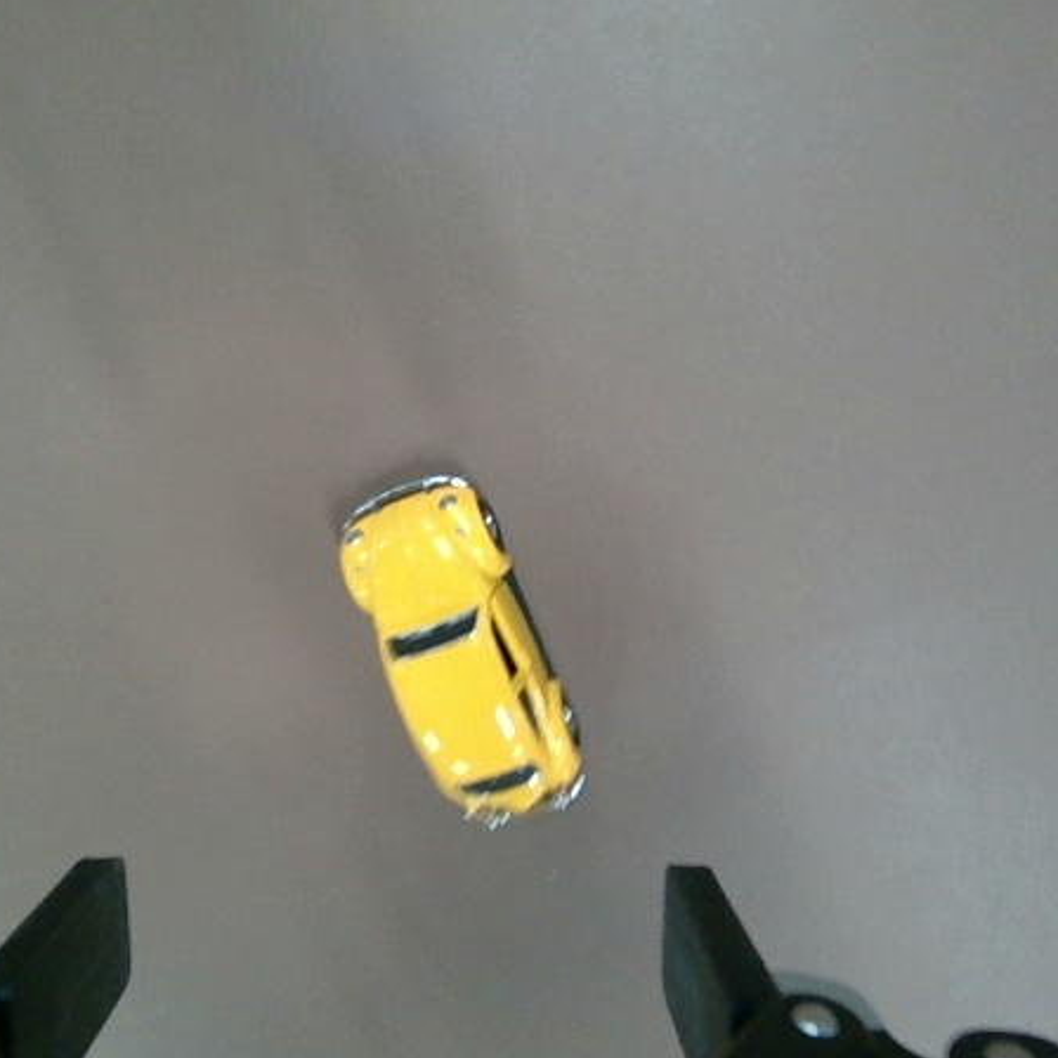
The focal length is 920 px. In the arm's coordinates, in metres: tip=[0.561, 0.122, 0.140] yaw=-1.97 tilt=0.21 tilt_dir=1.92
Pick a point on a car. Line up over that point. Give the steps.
Car: at (487, 712)
Going straight down, the gripper lands at: (478, 670)
Offset right in the image ≈ 0.003 m
Offset up in the image ≈ -0.012 m
Image right, in the arm's axes = (cos(yaw), sin(yaw)) = (cos(-1.97), sin(-1.97)) = (-0.389, -0.921)
Image up, in the arm's axes = (-sin(yaw), cos(yaw)) = (0.921, -0.389)
Move = offset right × image right + offset up × image up = 0.003 × (-0.389, -0.921) + (-0.012) × (0.921, -0.389) = (-0.012, 0.002) m
Goal = tip + move = (0.561, 0.122) + (-0.012, 0.002) = (0.549, 0.124) m
Distance to move = √((-0.012)² + 0.002²) = 0.012 m
Already lined up (within 0.02 m)? 0.012 < 0.02, so yes
